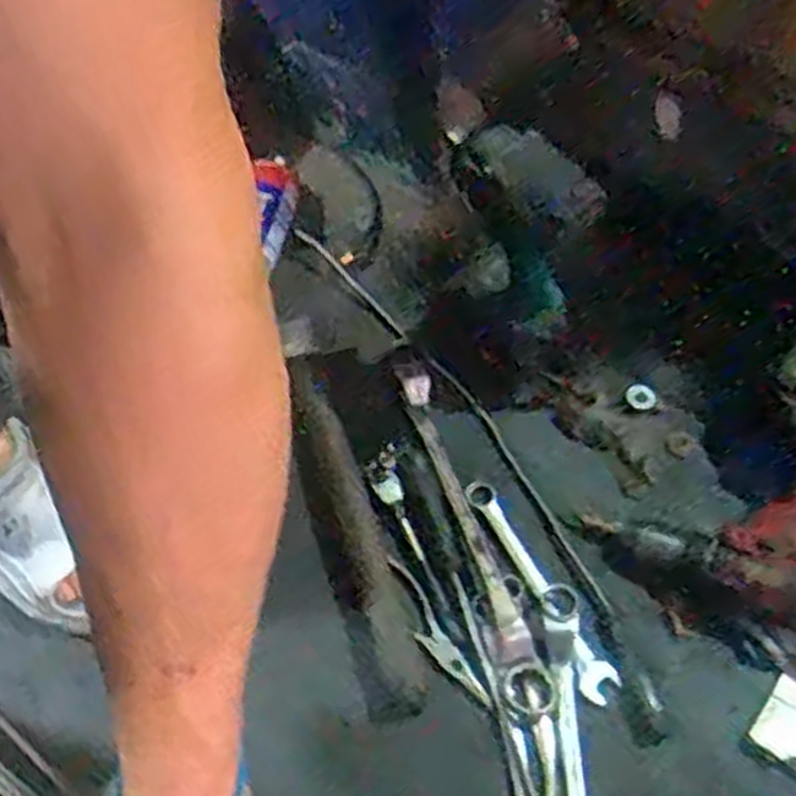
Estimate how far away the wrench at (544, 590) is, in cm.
83.3
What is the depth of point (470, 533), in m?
0.84
